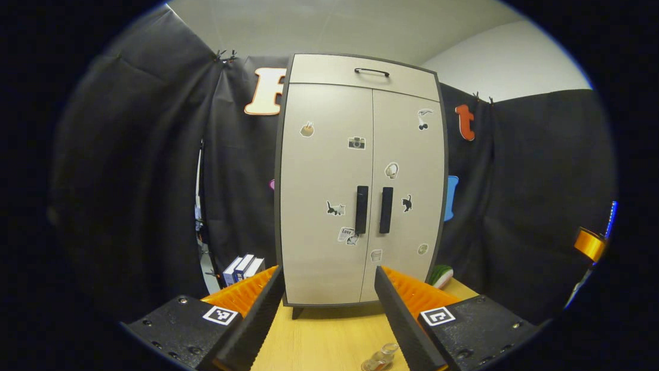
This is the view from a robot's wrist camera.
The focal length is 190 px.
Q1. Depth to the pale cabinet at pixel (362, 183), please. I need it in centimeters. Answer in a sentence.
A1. In camera coordinates, the pale cabinet at pixel (362, 183) has a depth of 47.1 cm.

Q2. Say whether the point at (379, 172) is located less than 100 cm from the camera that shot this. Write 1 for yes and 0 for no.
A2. 1

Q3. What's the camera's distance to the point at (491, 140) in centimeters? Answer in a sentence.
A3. The camera sees the point at (491, 140) at a depth of 85.2 cm.

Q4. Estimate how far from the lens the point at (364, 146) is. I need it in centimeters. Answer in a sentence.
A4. From the lens, the point at (364, 146) is about 46.7 cm away.

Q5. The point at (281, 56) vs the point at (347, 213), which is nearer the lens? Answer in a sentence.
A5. For the point at (281, 56) versus the point at (347, 213), closer to the camera is the point at (347, 213).

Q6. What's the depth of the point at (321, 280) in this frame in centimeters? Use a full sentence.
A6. The distance between the camera and the point at (321, 280) comes out to 48.2 cm.

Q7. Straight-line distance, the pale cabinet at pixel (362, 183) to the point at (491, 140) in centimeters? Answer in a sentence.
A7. A string stretched from the pale cabinet at pixel (362, 183) to the point at (491, 140) would measure 106.1 cm.

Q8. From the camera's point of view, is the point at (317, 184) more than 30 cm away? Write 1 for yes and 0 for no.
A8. 1

